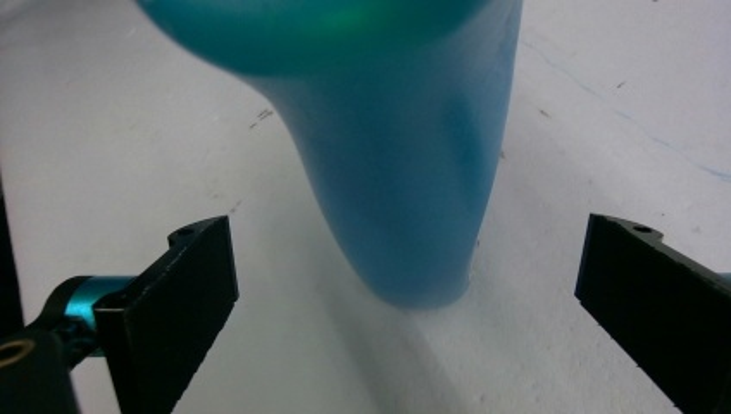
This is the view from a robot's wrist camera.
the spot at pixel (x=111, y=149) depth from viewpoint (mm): 230
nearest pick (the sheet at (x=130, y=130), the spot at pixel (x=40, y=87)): sheet at (x=130, y=130)
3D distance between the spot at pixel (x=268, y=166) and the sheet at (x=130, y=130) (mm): 104
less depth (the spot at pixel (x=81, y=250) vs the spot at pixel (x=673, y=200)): spot at pixel (x=673, y=200)
